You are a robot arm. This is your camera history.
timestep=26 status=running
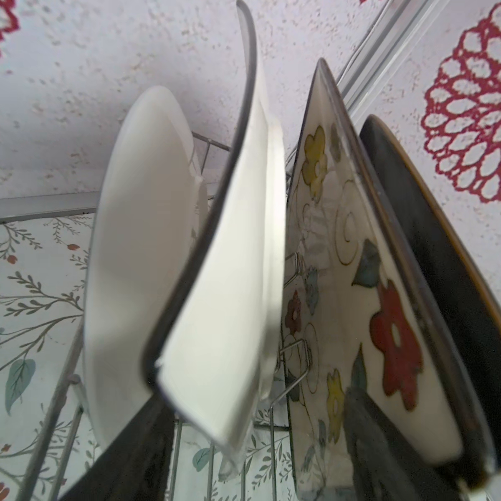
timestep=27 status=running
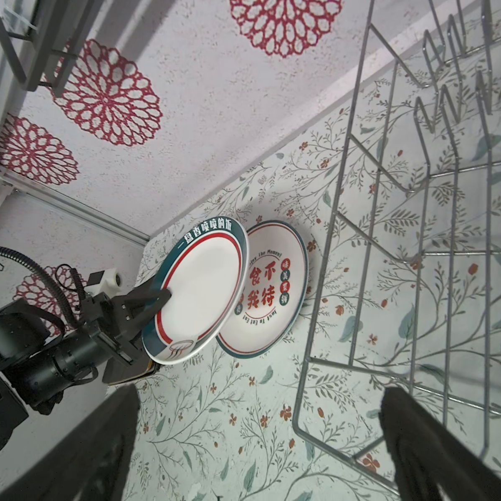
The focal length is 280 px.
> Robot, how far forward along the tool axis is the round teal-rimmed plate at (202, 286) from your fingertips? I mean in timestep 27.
About 0.277 m.
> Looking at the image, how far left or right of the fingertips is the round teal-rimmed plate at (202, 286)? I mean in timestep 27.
Left: 0.082 m.
